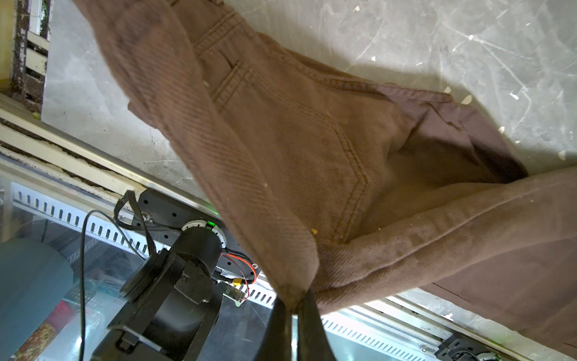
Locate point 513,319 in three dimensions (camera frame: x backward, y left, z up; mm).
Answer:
(-355, -394, -228)

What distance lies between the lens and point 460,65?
0.225 metres

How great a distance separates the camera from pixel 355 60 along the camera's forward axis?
0.228 meters

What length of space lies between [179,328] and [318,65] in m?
0.269

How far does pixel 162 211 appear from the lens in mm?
284

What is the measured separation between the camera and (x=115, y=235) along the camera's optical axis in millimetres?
300

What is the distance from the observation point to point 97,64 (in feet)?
0.755

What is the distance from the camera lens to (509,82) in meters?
0.230

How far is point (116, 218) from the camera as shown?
262 millimetres

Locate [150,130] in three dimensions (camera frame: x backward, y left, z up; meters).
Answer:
(-0.258, 0.176, 0.060)

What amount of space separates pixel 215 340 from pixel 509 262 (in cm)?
42.1

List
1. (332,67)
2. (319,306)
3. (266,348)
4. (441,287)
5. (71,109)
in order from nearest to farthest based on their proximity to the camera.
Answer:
(266,348) < (319,306) < (332,67) < (71,109) < (441,287)

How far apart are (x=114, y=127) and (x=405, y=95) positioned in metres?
0.354

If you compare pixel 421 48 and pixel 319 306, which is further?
pixel 421 48

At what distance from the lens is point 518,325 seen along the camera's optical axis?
1.180ft

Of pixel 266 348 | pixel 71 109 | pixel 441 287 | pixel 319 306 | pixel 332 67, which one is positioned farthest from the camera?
pixel 441 287

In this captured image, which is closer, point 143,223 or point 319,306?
point 319,306

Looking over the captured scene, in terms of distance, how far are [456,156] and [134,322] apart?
367mm

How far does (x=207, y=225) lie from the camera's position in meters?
0.291

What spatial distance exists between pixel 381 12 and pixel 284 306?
273 millimetres

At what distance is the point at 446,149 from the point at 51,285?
57.2cm

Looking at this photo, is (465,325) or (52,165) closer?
(52,165)

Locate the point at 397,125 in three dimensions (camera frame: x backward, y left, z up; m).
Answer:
(-0.226, -0.123, 0.058)
